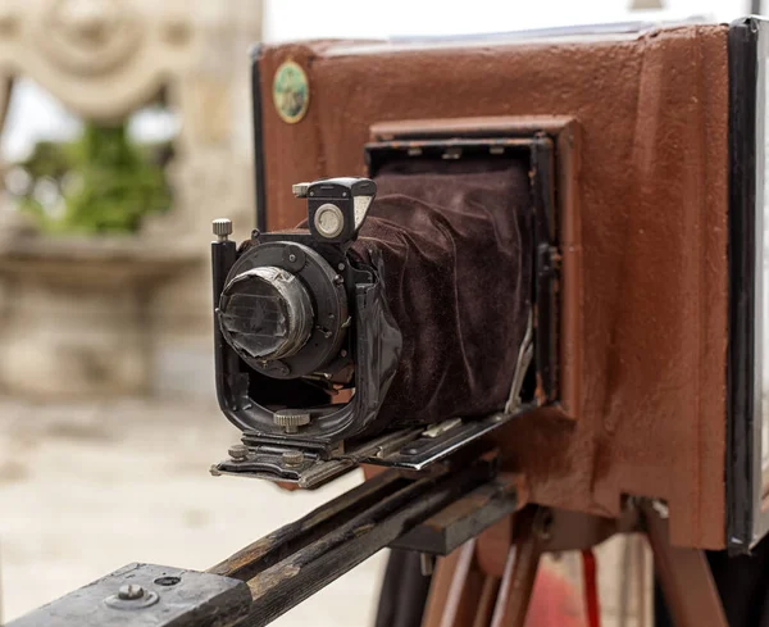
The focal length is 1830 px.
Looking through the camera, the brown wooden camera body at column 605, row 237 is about 1.038 m away.
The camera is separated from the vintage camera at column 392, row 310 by 0.902 m.
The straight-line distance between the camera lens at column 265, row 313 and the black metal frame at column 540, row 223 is 0.235 m.
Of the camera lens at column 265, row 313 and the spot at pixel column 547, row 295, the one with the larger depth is the spot at pixel column 547, row 295.
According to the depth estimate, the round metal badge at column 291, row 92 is 1.131 m from the camera.
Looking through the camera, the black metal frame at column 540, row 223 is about 1.026 m away.
